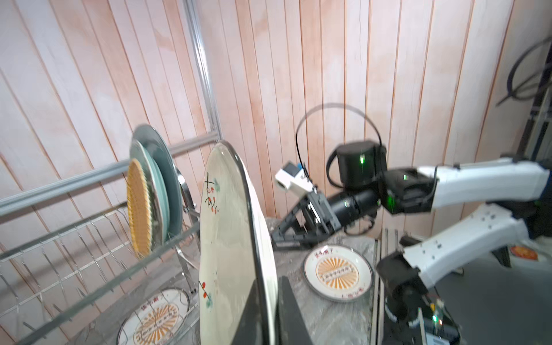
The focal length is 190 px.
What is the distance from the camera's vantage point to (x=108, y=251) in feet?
2.03

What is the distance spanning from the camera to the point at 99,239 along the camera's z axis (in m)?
0.60

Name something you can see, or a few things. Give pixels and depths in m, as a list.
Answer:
- pale green plate (157, 191): 0.296 m

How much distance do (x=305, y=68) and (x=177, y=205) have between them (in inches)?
24.26

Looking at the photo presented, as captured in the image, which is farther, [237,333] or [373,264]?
[373,264]

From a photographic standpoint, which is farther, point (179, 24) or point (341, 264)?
point (179, 24)

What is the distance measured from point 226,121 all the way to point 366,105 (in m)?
0.60

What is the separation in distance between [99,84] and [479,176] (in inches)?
36.69

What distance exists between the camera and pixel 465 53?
1.597 ft

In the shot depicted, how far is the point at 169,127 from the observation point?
0.77 metres

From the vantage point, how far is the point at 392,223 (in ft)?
2.37

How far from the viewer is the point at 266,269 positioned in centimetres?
7.7

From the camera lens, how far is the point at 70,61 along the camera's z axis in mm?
528

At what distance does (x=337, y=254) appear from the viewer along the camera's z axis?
645mm

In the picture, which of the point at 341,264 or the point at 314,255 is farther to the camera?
the point at 314,255

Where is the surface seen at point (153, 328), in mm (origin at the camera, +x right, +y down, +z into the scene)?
(-310, 376, 513)

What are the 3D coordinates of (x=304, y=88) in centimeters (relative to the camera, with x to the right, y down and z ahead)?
(12.7, -30.7, 71.2)

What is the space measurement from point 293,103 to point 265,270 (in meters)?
0.75
